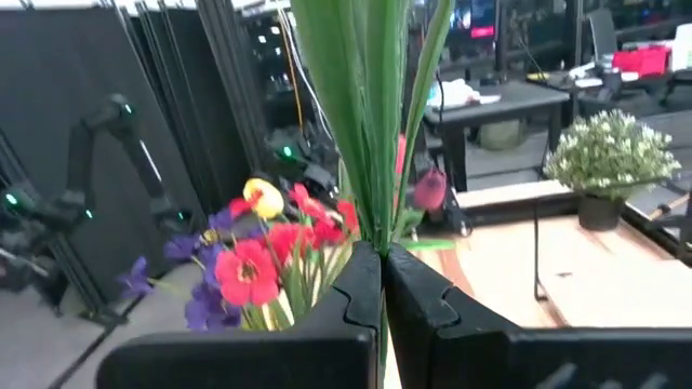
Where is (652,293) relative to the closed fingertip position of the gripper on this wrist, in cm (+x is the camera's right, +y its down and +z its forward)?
(39.2, 11.4, 35.7)

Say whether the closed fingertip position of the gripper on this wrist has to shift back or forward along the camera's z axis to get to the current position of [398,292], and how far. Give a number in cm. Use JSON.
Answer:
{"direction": "back", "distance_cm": 2.7}

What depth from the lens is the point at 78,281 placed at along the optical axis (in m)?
2.03

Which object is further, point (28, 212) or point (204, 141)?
point (204, 141)

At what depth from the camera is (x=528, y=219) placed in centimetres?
76.4

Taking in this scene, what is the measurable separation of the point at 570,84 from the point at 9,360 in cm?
350.8

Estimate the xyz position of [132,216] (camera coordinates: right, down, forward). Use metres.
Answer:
(-1.378, 0.137, 2.174)

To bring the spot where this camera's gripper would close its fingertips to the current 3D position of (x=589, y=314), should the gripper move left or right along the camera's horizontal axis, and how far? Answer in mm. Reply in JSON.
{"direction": "right", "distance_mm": 299}

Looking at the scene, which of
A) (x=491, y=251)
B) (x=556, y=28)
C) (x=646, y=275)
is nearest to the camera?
(x=646, y=275)

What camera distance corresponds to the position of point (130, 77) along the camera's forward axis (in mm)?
2193

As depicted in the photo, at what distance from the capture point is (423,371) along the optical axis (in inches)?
2.62

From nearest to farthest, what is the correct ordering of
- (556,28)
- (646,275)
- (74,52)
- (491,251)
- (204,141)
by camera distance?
(646,275), (491,251), (74,52), (204,141), (556,28)

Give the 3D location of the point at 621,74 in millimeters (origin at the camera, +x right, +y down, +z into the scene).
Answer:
(1512, -681, 1955)

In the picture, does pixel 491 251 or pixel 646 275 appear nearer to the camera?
pixel 646 275

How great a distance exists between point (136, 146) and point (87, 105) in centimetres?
164.1

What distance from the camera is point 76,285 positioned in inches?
80.44

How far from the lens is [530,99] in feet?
3.81

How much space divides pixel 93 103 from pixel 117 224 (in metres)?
0.72

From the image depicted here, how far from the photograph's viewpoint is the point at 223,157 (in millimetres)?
2886

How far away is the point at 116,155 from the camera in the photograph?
208.4 centimetres

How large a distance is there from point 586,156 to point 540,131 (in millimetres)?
3342

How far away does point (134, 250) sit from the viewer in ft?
7.24

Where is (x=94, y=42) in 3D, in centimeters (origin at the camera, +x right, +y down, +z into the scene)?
(-150.2, -88.4, 201.3)

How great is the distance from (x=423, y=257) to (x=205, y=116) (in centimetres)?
249.7

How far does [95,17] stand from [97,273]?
4.966 ft

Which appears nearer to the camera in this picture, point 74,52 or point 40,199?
point 40,199

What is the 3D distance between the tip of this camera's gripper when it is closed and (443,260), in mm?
618
